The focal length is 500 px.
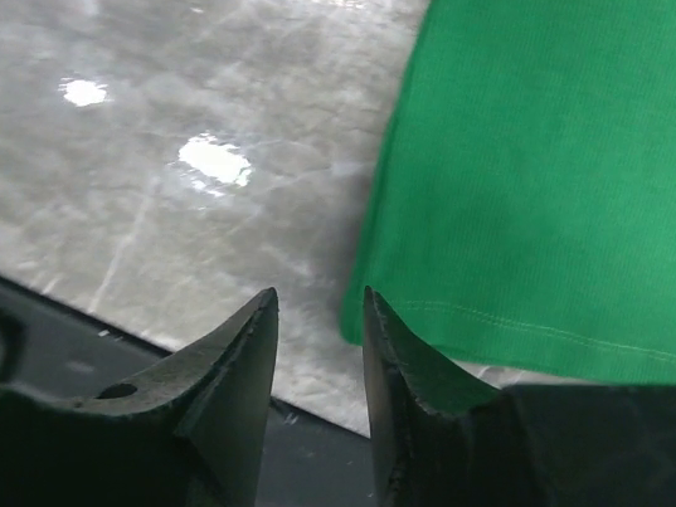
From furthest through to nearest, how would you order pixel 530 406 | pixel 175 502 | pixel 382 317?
pixel 382 317 > pixel 175 502 > pixel 530 406

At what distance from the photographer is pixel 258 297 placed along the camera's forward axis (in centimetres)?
14.0

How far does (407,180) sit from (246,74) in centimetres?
6.5

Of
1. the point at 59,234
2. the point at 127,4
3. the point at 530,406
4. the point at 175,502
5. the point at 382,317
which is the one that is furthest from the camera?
the point at 59,234

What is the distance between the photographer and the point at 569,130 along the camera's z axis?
0.167 m

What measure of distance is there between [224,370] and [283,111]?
0.338ft

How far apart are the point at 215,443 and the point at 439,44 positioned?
136mm

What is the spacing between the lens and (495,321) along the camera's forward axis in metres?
0.188

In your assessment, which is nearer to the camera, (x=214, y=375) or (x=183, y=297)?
(x=214, y=375)

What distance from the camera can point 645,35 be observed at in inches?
6.20

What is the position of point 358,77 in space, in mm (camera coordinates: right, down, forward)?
(7, -58, 162)

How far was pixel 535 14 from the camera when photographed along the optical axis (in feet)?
0.511

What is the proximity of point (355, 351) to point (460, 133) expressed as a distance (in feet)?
0.295

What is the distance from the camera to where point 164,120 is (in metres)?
0.166

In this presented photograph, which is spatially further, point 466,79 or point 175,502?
point 466,79

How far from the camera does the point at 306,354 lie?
0.634 feet

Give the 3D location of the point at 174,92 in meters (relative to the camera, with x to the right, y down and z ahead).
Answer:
(-0.055, -0.054, 0.163)

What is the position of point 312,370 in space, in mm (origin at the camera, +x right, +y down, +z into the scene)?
(-10, 46, 195)

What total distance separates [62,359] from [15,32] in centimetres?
11.8

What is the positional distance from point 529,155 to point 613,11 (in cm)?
5.1

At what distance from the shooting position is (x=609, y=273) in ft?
0.600

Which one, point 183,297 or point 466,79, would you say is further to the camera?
point 183,297

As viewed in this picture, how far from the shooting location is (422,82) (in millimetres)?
162
